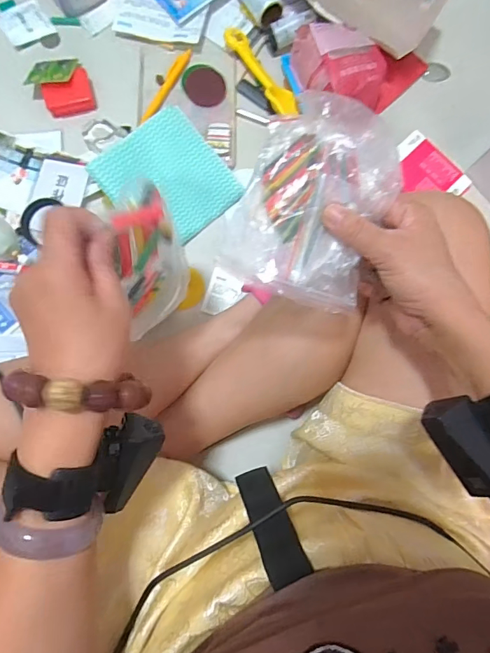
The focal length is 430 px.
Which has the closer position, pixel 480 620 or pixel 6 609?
pixel 480 620

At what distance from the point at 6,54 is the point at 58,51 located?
0.231 feet

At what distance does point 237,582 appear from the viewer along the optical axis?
31.4 centimetres

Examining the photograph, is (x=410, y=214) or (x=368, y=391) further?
(x=368, y=391)

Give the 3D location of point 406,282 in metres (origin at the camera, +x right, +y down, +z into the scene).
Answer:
(0.112, -0.030, 0.298)

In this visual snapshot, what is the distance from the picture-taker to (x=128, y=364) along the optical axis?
435 millimetres

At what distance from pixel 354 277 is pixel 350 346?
0.104m

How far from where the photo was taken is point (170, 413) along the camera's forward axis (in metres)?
0.456

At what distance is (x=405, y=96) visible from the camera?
625 mm

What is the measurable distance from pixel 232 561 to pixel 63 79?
60.5cm

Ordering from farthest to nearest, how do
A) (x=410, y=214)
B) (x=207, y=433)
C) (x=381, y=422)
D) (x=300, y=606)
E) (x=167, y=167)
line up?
(x=167, y=167), (x=207, y=433), (x=381, y=422), (x=410, y=214), (x=300, y=606)

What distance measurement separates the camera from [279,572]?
0.314m

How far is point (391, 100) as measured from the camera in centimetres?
61.4

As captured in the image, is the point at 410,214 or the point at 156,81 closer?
the point at 410,214

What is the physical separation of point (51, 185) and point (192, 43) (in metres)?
0.281

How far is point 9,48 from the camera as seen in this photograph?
1.965ft

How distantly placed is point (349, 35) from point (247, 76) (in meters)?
0.143

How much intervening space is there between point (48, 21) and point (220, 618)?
29.61 inches

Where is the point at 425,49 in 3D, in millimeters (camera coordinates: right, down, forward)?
(269, -412, 643)

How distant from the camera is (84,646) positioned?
0.900 ft

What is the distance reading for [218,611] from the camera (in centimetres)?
31.1

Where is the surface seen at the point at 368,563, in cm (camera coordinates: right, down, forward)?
(8.9, 17.1, 31.2)

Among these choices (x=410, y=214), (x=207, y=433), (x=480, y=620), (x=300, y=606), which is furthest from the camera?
(x=207, y=433)
